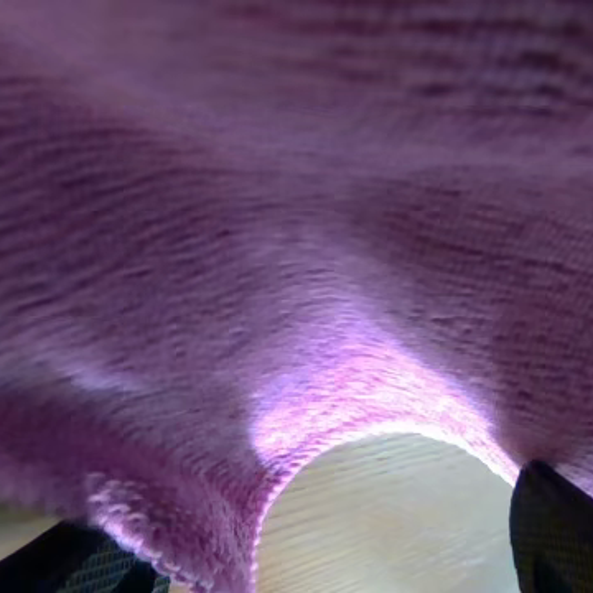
[INFO] the lilac cloth at (223, 233) separation from fingertips: 5 cm.
